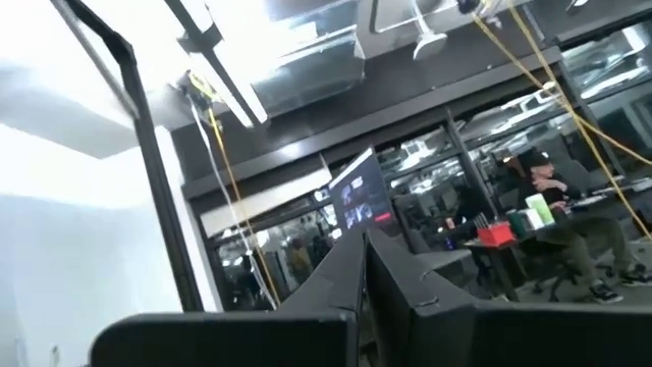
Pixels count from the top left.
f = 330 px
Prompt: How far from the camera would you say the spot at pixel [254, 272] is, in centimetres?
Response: 377.3 cm

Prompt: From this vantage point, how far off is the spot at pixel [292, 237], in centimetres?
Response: 383.1 cm

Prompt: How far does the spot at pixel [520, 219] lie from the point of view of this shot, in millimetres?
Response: 2388 mm

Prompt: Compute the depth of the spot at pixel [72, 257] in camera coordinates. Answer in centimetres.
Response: 287.9 cm

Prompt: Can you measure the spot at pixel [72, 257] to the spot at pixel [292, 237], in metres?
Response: 2.089 m

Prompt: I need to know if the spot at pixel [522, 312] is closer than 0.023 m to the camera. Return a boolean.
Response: False

